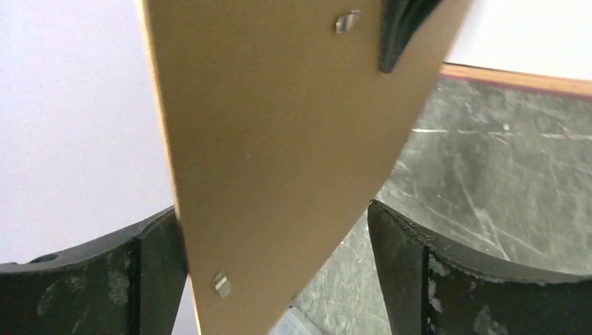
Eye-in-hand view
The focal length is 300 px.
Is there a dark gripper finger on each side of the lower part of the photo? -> Yes, a dark gripper finger shows on both the left and the right.
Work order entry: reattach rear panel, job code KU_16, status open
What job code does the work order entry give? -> The job code in the entry is KU_16.
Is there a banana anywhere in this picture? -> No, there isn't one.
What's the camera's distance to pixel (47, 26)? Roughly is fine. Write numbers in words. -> Forty-five centimetres
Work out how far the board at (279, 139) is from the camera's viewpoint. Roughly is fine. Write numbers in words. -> Thirteen centimetres
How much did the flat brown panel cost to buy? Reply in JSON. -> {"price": null, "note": "can't tell from the photo"}
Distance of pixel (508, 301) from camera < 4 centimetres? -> No
